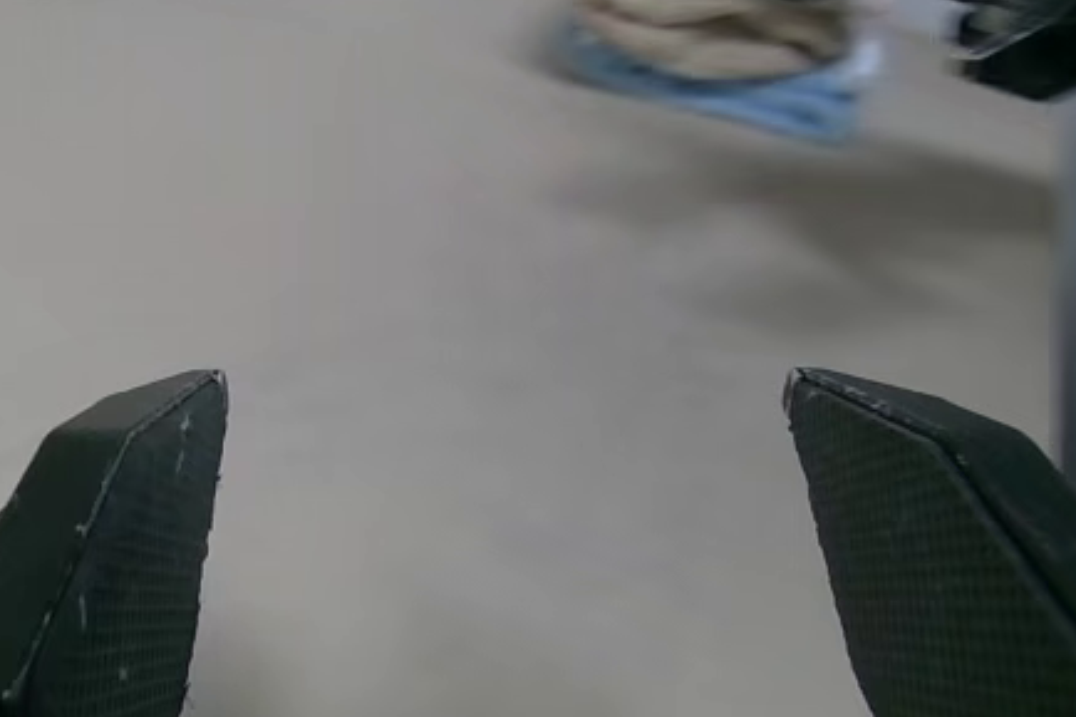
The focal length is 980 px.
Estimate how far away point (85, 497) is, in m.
0.07
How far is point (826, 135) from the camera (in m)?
0.47
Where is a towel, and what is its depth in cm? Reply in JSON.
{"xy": [814, 105], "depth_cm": 47.8}
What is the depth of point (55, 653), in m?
0.06
